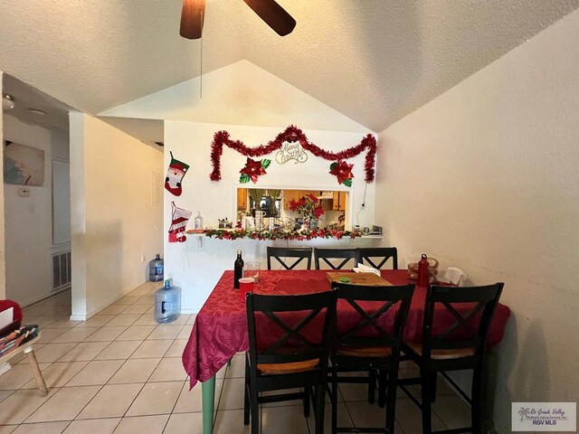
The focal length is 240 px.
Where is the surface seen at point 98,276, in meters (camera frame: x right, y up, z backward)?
(-2.47, -0.76, -3.14)

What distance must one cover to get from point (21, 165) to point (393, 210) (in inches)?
186

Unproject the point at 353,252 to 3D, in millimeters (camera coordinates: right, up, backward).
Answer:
(647, -363, -2469)

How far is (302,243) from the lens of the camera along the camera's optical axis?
3346 mm

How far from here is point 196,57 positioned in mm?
2633

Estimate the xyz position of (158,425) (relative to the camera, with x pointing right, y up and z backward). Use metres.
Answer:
(-0.86, -1.37, -1.60)

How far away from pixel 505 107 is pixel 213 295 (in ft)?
7.66

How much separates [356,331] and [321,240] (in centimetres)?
193

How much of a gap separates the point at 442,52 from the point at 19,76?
344 cm

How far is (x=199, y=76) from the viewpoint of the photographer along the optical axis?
3.03 metres

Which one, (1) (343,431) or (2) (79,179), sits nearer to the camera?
(1) (343,431)

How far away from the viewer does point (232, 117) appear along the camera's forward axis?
310 centimetres

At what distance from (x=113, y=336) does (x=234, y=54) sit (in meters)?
3.44

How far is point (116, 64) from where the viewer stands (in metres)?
2.27

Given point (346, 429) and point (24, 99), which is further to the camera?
point (24, 99)

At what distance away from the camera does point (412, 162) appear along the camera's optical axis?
8.53 ft

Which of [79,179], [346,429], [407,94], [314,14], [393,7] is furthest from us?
[79,179]

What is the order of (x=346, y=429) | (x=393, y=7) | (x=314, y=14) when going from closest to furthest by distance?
(x=346, y=429), (x=393, y=7), (x=314, y=14)

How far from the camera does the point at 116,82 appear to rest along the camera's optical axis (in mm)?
2510

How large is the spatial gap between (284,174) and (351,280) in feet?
6.04

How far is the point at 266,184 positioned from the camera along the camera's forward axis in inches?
127

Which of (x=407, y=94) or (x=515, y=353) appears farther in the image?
(x=407, y=94)

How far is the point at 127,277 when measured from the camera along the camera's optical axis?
12.5 ft
